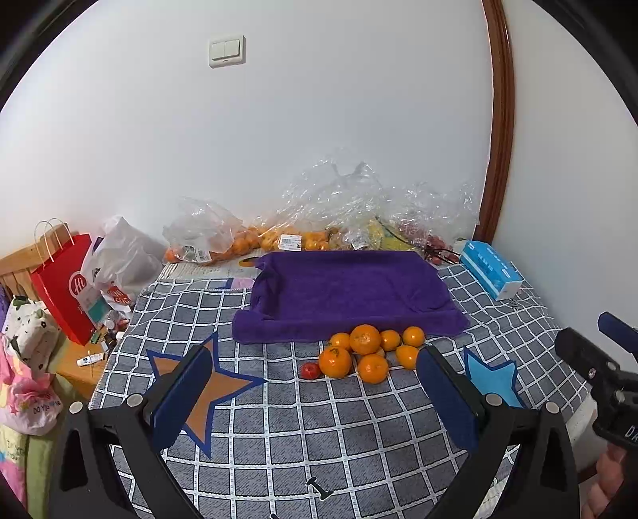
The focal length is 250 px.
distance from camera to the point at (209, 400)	0.266 metres.
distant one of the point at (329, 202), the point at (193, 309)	The point at (329, 202).
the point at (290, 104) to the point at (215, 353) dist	0.549 metres.
